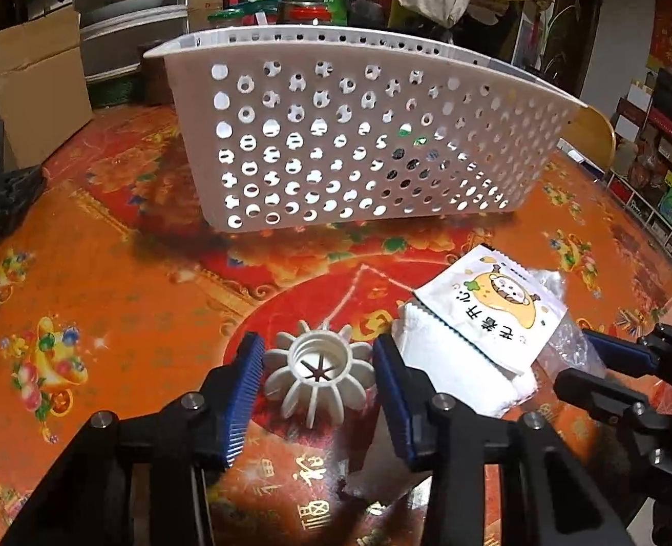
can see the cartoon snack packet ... yes
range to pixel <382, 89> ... 150 mm
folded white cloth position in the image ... <444, 361>
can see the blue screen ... no
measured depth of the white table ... not in this picture
